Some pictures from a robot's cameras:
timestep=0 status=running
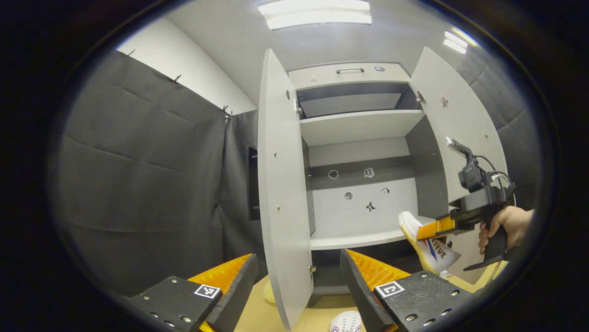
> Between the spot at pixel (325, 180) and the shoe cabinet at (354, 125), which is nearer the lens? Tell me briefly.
It looks like the shoe cabinet at (354, 125) is nearer.
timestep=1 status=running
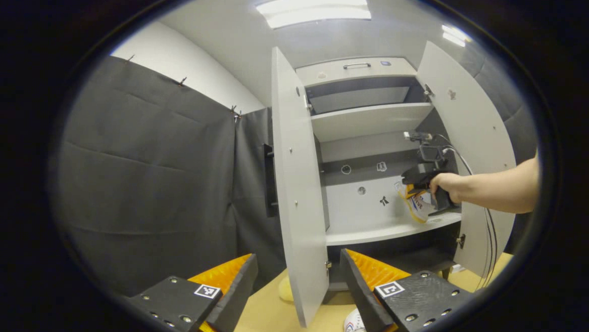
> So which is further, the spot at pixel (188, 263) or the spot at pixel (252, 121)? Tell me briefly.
The spot at pixel (252, 121), by depth.
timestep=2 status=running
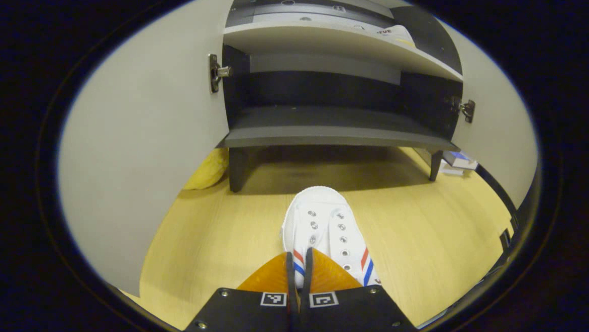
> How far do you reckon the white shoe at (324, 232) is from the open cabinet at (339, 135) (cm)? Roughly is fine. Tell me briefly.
It comes to 15 centimetres.
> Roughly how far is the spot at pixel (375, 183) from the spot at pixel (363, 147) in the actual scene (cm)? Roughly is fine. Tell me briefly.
Best guess: 18 centimetres.
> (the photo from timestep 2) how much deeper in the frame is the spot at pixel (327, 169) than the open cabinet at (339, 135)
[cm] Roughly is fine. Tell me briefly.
Something like 14 centimetres.
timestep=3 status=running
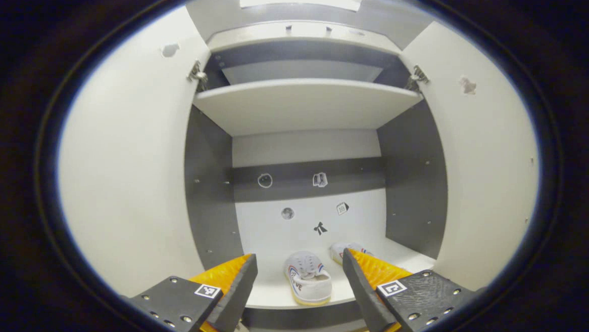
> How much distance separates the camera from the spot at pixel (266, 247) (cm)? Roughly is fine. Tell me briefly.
Its depth is about 49 centimetres.
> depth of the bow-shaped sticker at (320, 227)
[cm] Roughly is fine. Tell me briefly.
Its depth is about 51 centimetres.
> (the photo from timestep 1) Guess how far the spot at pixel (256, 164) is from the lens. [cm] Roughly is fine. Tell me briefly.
106 centimetres.
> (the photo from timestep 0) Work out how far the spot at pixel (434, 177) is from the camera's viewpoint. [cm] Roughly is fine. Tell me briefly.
39 centimetres or so.
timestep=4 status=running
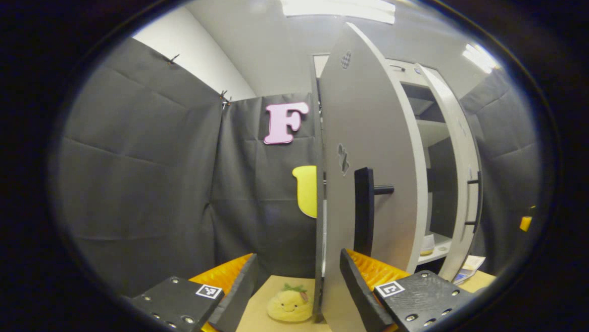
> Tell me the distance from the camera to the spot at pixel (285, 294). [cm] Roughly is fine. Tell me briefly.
It's roughly 12 centimetres from the lens.
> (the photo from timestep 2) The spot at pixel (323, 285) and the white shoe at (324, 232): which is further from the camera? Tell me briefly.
Probably the white shoe at (324, 232).
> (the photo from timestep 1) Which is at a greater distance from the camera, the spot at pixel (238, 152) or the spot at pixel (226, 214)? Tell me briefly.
The spot at pixel (238, 152).
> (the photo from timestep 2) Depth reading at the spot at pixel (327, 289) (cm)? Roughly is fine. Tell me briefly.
Somewhere near 7 centimetres.
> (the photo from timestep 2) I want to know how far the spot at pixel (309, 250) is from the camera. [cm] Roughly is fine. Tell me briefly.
About 12 centimetres from the camera.
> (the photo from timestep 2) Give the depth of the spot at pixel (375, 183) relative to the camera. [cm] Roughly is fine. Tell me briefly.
I'd say 32 centimetres.
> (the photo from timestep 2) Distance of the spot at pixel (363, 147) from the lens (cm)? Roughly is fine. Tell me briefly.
I'd estimate 46 centimetres.
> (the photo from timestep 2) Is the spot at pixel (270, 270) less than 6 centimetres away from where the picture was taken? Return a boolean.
false
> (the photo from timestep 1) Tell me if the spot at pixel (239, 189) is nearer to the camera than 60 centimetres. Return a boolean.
false
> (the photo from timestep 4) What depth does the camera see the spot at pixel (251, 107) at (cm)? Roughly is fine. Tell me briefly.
It's 28 centimetres away.
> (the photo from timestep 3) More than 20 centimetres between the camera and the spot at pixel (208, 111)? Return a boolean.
true
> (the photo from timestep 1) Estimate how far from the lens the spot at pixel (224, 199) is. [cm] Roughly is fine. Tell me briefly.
That's 98 centimetres.
